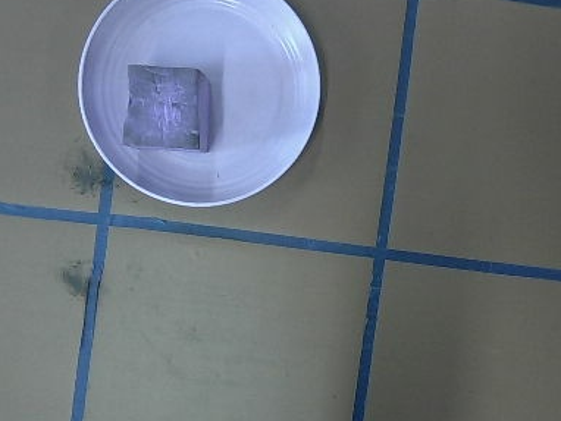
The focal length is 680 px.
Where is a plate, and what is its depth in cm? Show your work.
Pixel: (207, 18)
Edge pixels: (78, 86), (319, 86)
Size in pixels = 319 - 78 = 241 px
Physical size ≈ 19.9 cm
Depth = focal length × physical size / size in pixels = 680 × 19.9 / 241 = 56.1 cm
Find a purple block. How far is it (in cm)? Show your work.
Pixel: (168, 99)
Edge pixels: (128, 105), (209, 109)
Size in pixels = √((209 - 128)² + (109 - 105)²) = 81 px
Physical size ≈ 6.3 cm
Depth = focal length × physical size / size in pixels = 680 × 6.3 / 81 = 52.9 cm
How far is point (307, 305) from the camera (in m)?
0.590
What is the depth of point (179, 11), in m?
0.578
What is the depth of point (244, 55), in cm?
58.3
